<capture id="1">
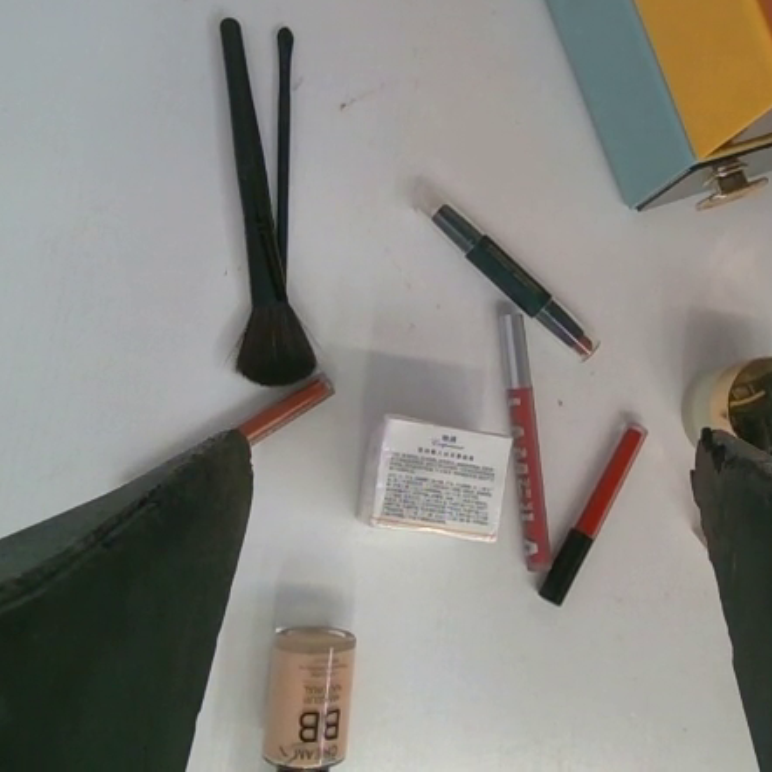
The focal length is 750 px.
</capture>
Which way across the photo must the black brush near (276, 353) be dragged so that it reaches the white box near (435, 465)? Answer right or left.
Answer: right
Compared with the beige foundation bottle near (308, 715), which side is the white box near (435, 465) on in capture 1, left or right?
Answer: right
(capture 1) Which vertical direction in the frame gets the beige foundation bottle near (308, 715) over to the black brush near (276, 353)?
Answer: up
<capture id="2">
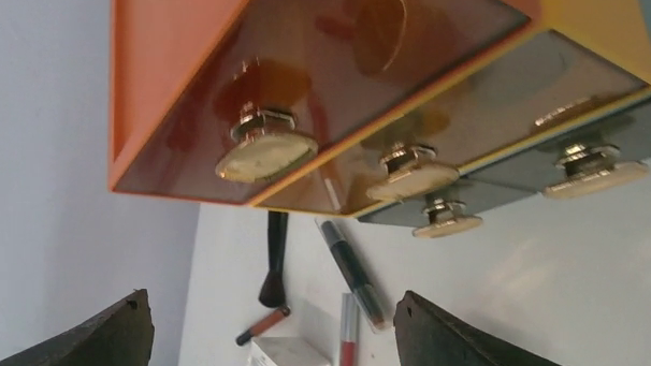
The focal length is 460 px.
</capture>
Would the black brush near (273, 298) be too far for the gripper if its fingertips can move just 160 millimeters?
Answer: yes
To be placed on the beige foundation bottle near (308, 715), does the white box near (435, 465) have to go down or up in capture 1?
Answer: down
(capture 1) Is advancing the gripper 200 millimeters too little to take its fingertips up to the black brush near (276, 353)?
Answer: no
